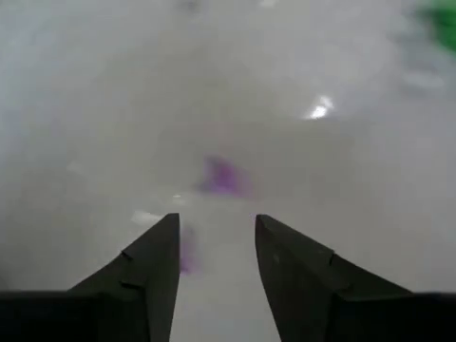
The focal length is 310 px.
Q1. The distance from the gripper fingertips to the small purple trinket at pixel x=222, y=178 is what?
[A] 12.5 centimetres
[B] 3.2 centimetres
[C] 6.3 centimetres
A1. [C]

